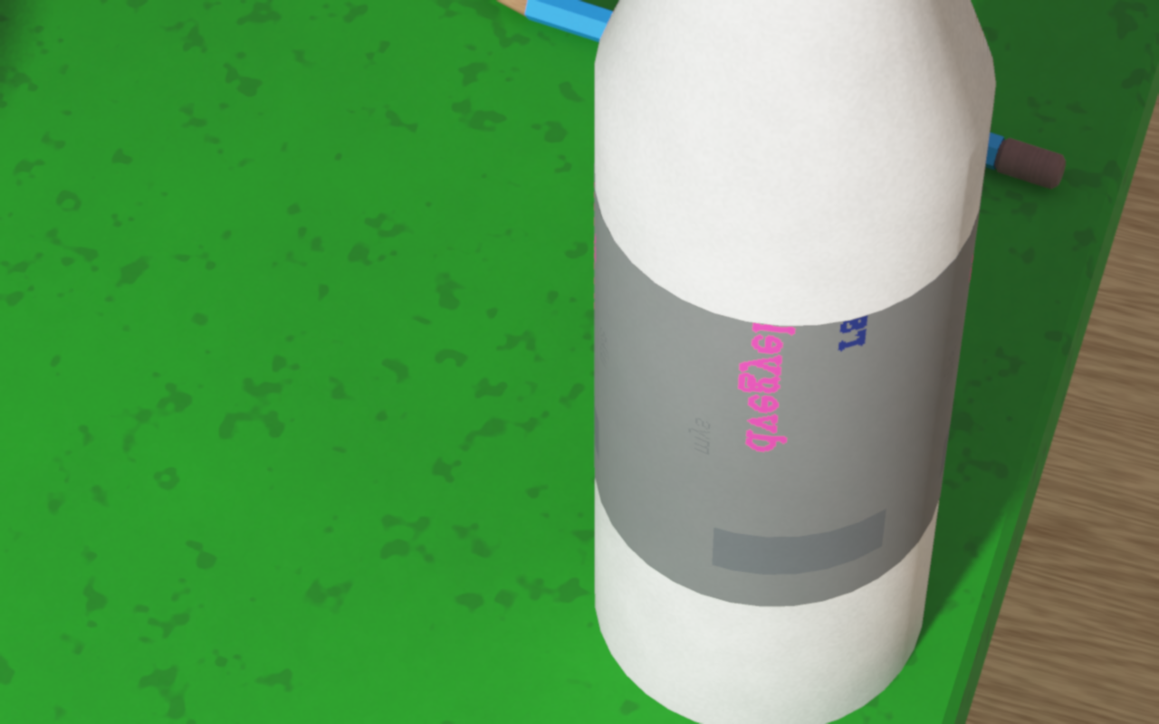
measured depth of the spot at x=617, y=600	0.59 m
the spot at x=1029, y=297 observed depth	0.65 m
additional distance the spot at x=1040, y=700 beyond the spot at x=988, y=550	0.72 m
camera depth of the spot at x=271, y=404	0.64 m
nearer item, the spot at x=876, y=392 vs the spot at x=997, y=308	The spot at x=876, y=392
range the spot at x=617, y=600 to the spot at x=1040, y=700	0.77 m
